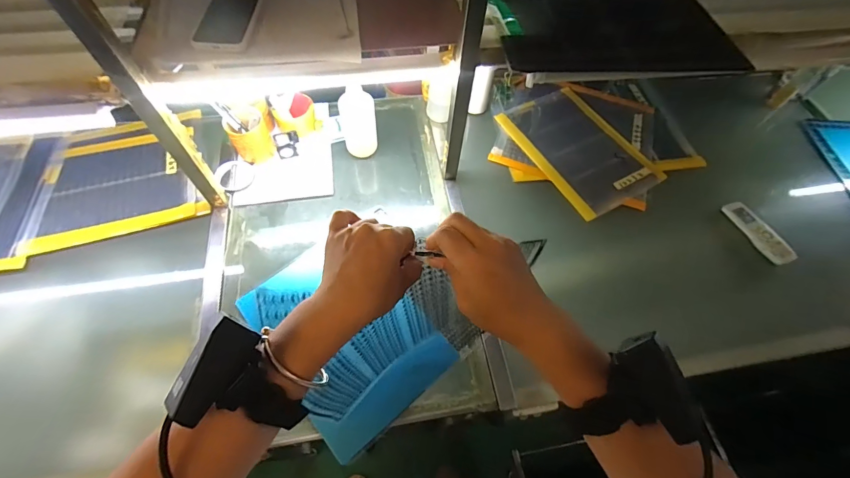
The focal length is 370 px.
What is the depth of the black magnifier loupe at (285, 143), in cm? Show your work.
Edges: (286, 132), (286, 158)
True size: about 6.3 cm
Size in the image = 158 - 132 = 26 px
Distance = focal length * true size / size in the image = 370 * 6.3 / 26 = 89.7 cm
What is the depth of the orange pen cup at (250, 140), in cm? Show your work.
Edges: (249, 104), (249, 163)
True size: about 13.1 cm
Size in the image = 163 - 104 = 59 px
Distance = focal length * true size / size in the image = 370 * 13.1 / 59 = 82.2 cm
